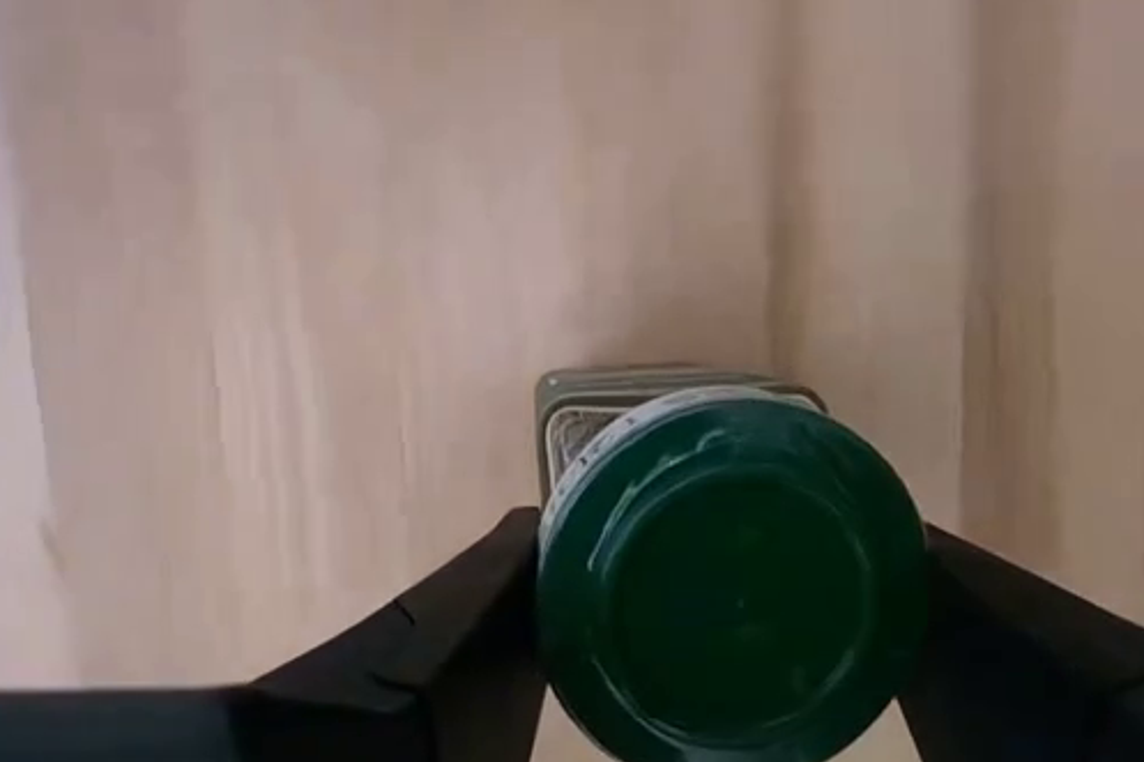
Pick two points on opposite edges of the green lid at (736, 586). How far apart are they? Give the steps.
Actual span ~ 4.2 cm
Endpoints: (537, 578), (924, 595)
Apparent span = sqrt((924 - 537)**2 + (595 - 578)**2) = 387 px
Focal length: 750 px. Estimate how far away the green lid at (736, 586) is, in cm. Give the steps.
Depth = focal length * actual span / apparent span = 750 * 4.2 / 387 = 8.1 cm
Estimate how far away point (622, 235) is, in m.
0.17
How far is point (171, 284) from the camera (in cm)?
18.0
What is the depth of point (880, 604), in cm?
8.0
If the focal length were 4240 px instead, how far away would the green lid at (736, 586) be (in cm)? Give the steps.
Depth = focal length * actual span / apparent span = 4240 * 4.2 / 387 = 46.0 cm
